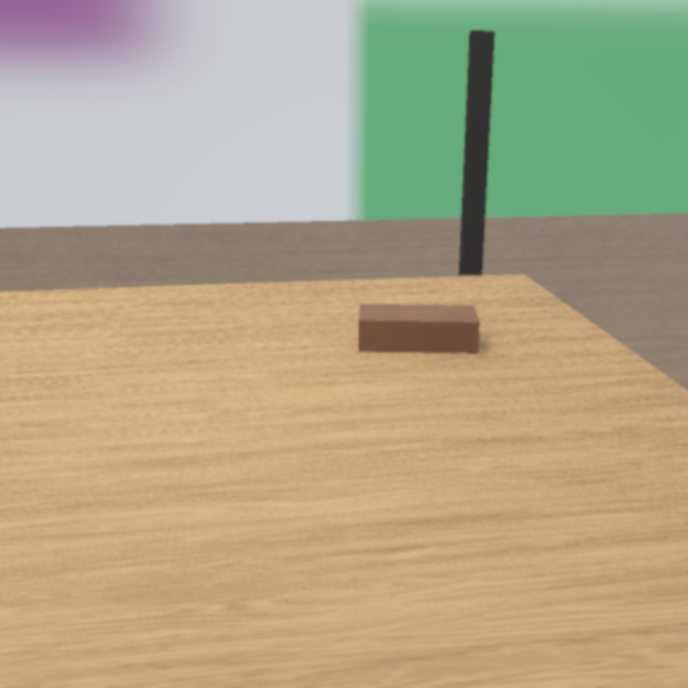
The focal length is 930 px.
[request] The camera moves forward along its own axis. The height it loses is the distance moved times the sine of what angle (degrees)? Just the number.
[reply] 18
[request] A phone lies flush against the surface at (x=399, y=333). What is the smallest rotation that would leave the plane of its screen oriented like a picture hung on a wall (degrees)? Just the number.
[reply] 0
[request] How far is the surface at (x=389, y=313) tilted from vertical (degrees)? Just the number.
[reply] 89
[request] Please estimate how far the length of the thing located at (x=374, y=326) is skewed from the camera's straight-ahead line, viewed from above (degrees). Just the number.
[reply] 88
